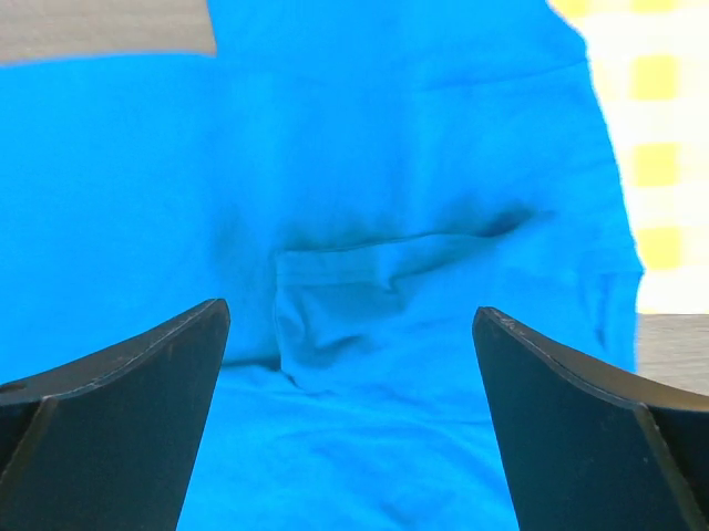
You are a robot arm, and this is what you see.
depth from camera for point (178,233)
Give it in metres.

0.246 metres

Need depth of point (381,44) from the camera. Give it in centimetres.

24.1 centimetres

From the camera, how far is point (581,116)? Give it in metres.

0.245 metres

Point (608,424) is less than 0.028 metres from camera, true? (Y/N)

N

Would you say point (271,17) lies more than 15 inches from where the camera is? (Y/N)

N

